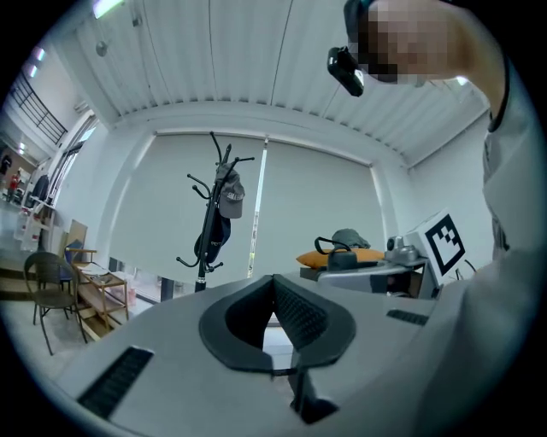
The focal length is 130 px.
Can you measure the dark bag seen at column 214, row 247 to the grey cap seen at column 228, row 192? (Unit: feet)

0.9 feet.

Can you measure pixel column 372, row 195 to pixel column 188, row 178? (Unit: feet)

8.0 feet.

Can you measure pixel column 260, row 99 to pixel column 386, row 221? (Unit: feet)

7.9 feet.

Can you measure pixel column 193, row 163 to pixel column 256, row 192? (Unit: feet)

2.8 feet.

